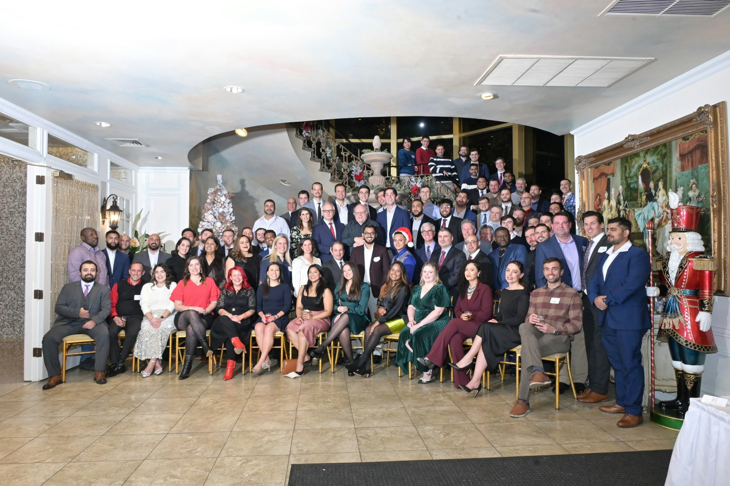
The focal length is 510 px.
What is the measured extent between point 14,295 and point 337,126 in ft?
34.4

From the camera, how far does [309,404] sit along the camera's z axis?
446 cm

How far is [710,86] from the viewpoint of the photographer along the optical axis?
433cm

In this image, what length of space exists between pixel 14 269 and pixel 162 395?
402 centimetres

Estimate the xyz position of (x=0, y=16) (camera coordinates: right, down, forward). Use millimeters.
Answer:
(-2432, -1511, 3387)

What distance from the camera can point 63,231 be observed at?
621 cm

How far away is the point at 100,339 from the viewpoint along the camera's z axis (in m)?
5.52

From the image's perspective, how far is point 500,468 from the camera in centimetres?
311

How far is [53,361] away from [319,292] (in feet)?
9.49

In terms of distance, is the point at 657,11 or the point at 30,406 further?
the point at 30,406

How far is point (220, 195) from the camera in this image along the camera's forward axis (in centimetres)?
864

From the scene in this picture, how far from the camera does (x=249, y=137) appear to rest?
9328 mm

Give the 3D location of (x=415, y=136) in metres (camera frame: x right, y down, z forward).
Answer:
(1.55, -3.27, 15.60)

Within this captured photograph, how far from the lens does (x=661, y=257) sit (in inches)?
189

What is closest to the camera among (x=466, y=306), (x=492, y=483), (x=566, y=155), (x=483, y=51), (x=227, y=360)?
(x=492, y=483)

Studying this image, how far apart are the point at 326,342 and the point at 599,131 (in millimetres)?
4001

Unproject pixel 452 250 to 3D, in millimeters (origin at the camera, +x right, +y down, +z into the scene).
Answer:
(1016, 87, 5871)

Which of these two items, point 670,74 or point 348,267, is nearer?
point 670,74

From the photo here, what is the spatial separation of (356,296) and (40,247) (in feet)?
11.9

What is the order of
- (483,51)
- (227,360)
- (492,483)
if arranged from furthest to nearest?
(227,360), (483,51), (492,483)

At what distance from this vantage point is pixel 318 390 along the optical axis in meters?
4.95

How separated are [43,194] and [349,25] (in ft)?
14.2
